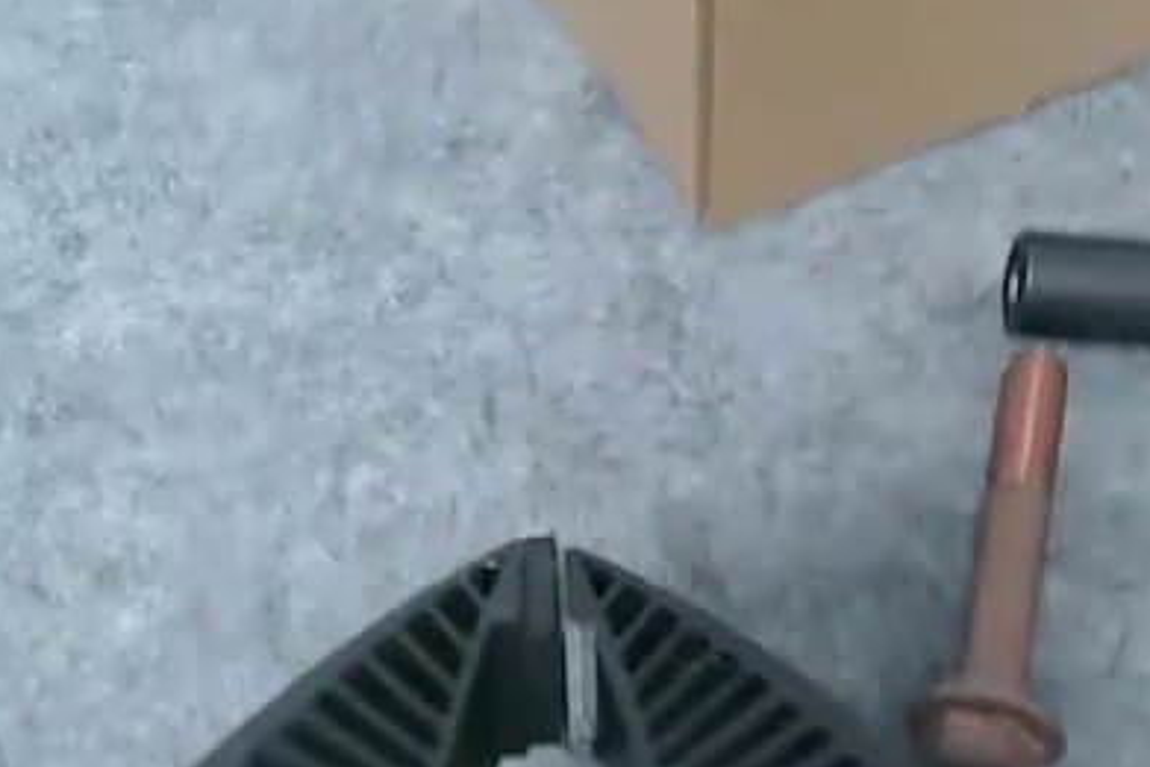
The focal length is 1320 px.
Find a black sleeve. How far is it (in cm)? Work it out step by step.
Position in the image: (1122, 289)
Opposite edges: (1120, 344), (1128, 236)
Size in the image = sqrt((1128 - 1120)^2 + (344 - 236)^2) = 108 px
Actual size ≈ 1.8 cm
Depth = focal length * actual size / size in the image = 1320 * 1.8 / 108 = 22.0 cm
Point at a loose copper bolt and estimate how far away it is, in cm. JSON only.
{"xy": [1004, 571], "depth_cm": 19.0}
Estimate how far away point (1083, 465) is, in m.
0.211
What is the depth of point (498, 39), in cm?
27.0
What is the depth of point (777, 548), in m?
0.203
